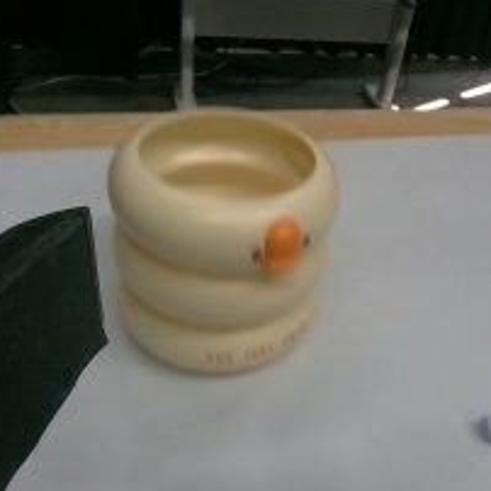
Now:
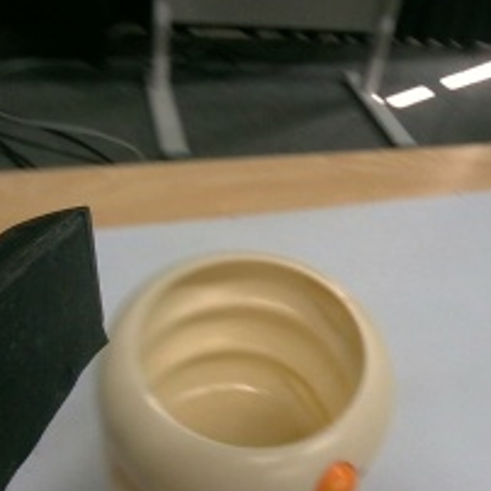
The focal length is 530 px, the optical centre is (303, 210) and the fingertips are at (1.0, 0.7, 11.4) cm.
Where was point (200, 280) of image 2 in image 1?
[189, 135]
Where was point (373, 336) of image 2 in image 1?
[323, 155]
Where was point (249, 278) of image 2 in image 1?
[228, 139]
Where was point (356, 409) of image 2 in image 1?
[304, 190]
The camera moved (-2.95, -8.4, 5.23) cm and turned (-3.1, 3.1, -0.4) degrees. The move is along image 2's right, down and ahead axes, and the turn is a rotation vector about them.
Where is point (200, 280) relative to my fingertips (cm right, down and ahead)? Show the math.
Same point in image 1: (189, 135)
Lens distortion: small
Without the rotation = (189, 135) rotated by (3.1, -3.1, 0.4) degrees = (158, 103)
Disparity in y = 103 - 280 = -177 px
Pixels from centre = 103 - 210 = -107 px
Depth = (focal length × move down - pixels from centre × move ahead) / disparity = (530 × (-8.4) - (-107) × 5.23) / (-177) = (-4452 - (-559.61)) / (-177) = -3892.39 / (-177) = 22.0 cm
Right of the camera = (x - centre x) × depth / focal length = (200 - 303) × 22.0 / 530 = -4.3 cm
Down from the camera = (y - centre y) × depth / focal length = (280 - 210) × 22.0 / 530 = 2.9 cm
From the fingertips = (right, down, depth) - fingertips = (-4.3, 2.9, 22.0) - (1.0, 0.7, 11.4) = (-5.3, 2.2, 10.6) cm
Between the fingers? no
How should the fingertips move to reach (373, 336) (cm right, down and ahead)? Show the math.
Same point in image 1: (323, 155)
Lens distortion: small
Without the rotation = (323, 155) rotated by (3.1, -3.1, 0.4) degrees = (295, 126)
Disparity in y = 126 - 336 = -210 px
Pixels from centre = 126 - 210 = -84 px
Depth = (focal length × move down - pixels from centre × move ahead) / disparity = (530 × (-8.4) - (-84) × 5.23) / (-210) = (-4452 - (-439.32)) / (-210) = -4012.68 / (-210) = 19.1 cm
Right of the camera = (x - centre x) × depth / focal length = (373 - 303) × 19.1 / 530 = 2.5 cm
Down from the camera = (y - centre y) × depth / focal length = (336 - 210) × 19.1 / 530 = 4.5 cm
From the fingertips = (right, down, depth) - fingertips = (2.5, 4.5, 19.1) - (1.0, 0.7, 11.4) = (1.5, 3.8, 7.7) cm
Between the fingers? no
